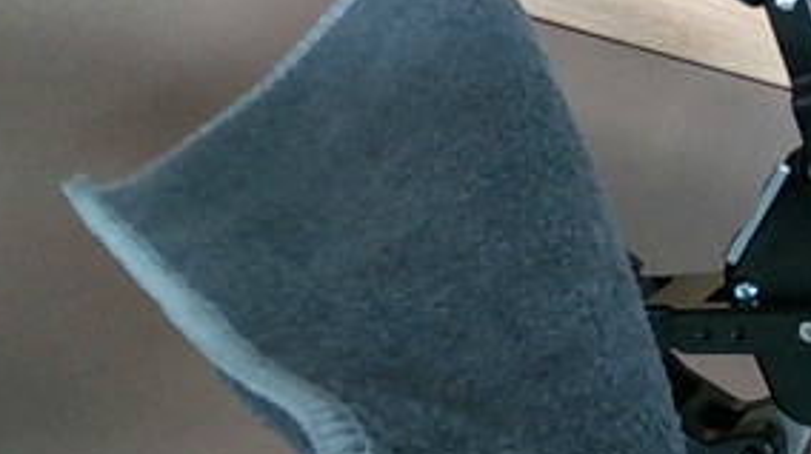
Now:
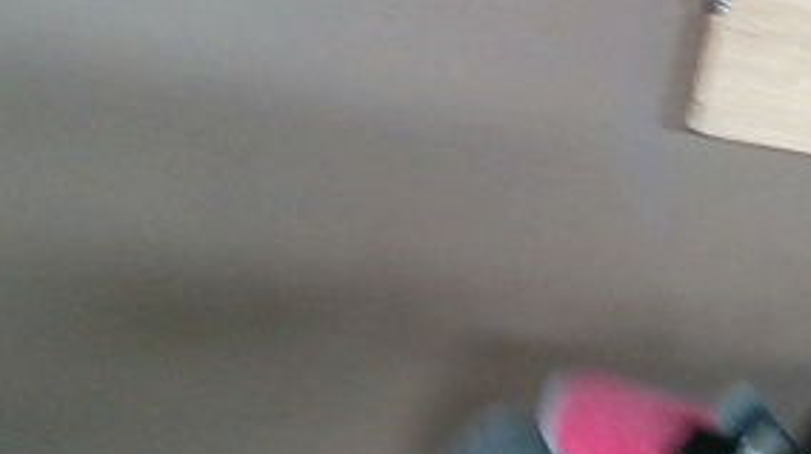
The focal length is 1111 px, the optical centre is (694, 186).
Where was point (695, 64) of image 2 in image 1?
out of view
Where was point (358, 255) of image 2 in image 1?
out of view
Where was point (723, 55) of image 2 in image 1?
out of view
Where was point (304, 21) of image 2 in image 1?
out of view
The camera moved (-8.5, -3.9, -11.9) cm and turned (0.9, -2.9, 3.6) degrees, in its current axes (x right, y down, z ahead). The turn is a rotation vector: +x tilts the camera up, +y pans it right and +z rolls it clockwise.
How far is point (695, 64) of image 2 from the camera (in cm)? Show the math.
Same point in image 1: out of view, so can't triangulate
Depth by eye ≈ 54.6 cm
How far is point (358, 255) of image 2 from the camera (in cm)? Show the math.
Same point in image 1: out of view, so can't triangulate
Depth by eye ≈ 49.2 cm
